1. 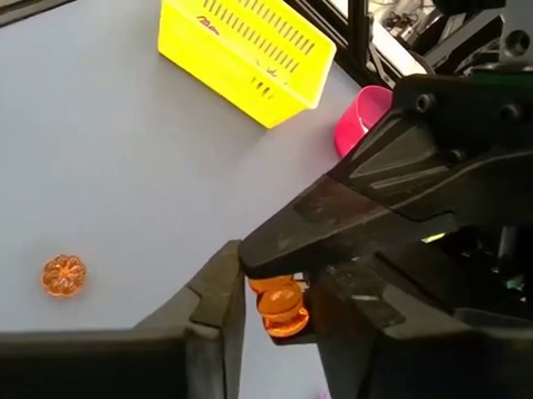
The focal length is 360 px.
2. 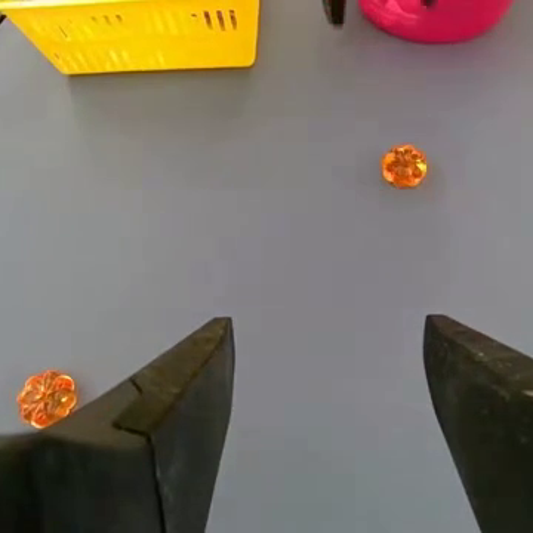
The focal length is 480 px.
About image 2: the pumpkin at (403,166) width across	2.3 centimetres.
